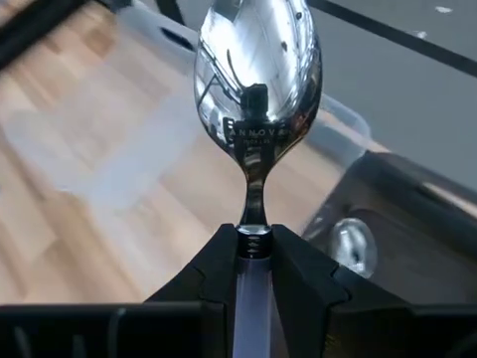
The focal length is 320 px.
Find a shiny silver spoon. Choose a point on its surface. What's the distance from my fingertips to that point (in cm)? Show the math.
Where the fingertips would meet: pixel (258, 236), depth ≈ 10.9 cm
Shiny silver spoon: pixel (259, 63), depth ≈ 9.6 cm
Forward = object depth - fingertip depth = 9.6 - 10.9 = -1.3 cm
Right of the fingertips ≈ -0.1 cm
Down from the fingertips ≈ -5.4 cm
Total distance = sqrt(forward^2 + right^2 + down^2) = sqrt((-1.3)^2 + (-0.1)^2 + (-5.4)^2) = 5.6 cm
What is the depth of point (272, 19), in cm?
9.5
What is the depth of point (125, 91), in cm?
41.5
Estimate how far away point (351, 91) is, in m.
1.305
